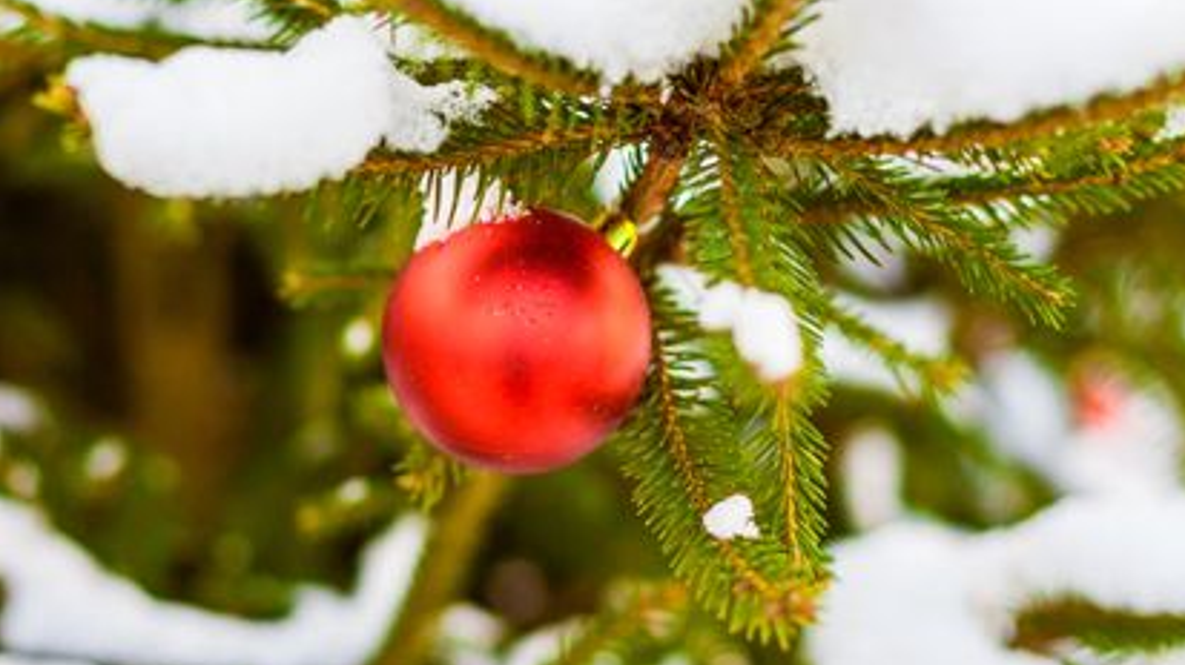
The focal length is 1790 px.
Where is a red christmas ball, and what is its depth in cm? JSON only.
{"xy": [517, 342], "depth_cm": 40.3}
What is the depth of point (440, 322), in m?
0.409
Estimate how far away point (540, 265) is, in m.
0.406
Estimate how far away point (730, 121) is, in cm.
41.7
